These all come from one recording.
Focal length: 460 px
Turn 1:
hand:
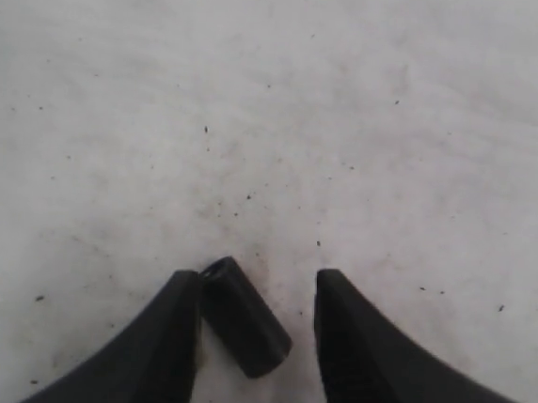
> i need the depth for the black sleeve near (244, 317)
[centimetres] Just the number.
14.0
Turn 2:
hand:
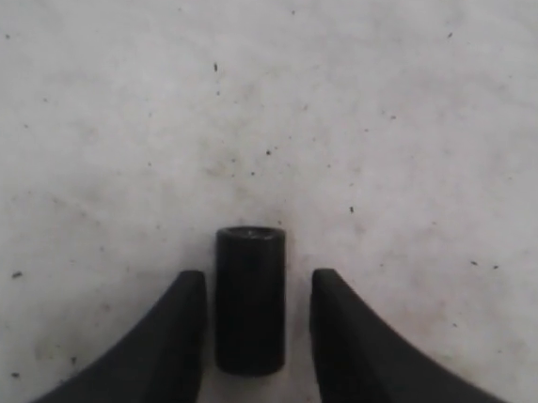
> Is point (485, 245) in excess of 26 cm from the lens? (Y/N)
N
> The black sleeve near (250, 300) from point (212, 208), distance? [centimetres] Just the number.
2.7
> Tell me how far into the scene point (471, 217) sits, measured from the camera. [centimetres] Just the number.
14.3
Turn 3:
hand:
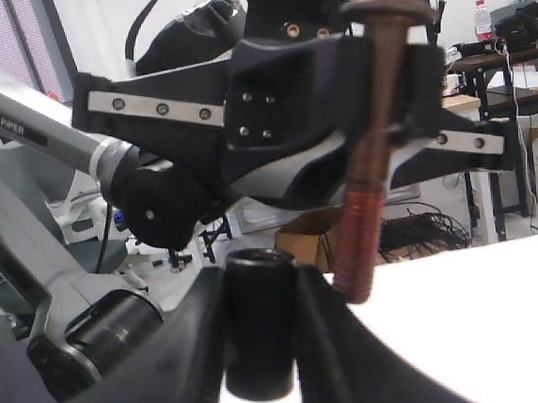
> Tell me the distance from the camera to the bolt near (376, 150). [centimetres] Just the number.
10.2
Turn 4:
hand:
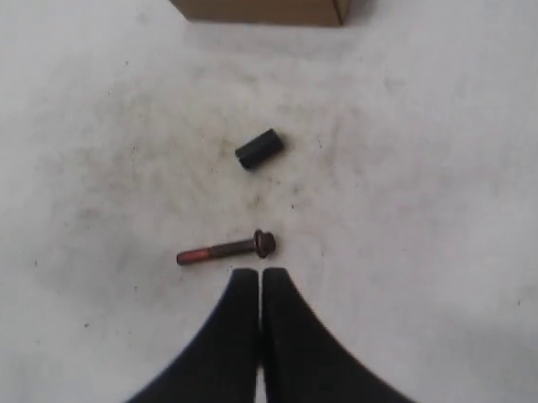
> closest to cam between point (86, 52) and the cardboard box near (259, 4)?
cardboard box near (259, 4)
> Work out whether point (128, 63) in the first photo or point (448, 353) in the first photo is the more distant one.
point (448, 353) in the first photo
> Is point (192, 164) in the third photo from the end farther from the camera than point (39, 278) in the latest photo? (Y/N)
N
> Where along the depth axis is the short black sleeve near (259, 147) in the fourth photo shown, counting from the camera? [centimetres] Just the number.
33.3
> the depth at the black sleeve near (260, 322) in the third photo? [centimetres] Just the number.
10.7
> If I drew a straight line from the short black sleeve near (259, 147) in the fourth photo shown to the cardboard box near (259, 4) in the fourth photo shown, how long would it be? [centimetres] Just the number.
12.1
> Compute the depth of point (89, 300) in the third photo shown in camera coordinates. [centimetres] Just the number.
40.6
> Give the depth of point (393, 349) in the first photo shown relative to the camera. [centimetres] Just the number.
8.2
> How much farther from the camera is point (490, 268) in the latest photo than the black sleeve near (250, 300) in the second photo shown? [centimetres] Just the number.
16.2
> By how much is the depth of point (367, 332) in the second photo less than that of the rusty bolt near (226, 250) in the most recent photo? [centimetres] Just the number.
23.5
